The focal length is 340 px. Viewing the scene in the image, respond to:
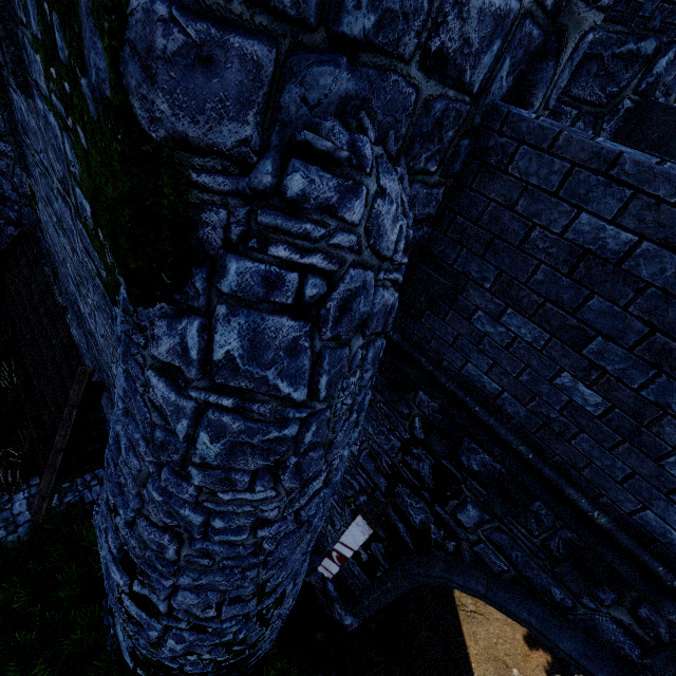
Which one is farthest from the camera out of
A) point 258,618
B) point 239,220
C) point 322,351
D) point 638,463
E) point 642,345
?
point 258,618

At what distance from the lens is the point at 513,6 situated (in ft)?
7.79

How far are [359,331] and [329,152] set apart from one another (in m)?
1.25

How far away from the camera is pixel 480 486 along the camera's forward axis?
183 inches

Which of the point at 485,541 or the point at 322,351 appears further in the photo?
the point at 485,541

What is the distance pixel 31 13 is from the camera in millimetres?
2453

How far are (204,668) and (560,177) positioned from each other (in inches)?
323

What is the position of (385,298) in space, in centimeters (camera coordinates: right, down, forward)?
(38, -32, 272)

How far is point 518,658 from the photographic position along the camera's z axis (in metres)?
9.68

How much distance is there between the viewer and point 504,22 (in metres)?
2.41

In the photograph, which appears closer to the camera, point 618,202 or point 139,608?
point 618,202

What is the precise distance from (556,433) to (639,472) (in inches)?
25.0

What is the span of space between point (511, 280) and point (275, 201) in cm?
234

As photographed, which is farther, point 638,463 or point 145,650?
point 145,650

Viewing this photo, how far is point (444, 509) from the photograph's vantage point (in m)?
5.23

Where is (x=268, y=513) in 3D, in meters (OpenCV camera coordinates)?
(-0.68, 1.72, 3.30)

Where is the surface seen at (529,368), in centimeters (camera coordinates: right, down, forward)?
(185, 29, 327)

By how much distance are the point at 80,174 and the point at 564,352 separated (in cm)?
430

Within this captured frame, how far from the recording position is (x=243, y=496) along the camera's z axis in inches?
118

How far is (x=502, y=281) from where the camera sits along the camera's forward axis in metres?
3.24

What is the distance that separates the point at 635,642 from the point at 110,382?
7189 mm

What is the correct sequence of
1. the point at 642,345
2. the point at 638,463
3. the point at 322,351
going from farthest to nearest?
the point at 638,463, the point at 642,345, the point at 322,351

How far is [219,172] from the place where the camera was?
1.81 metres
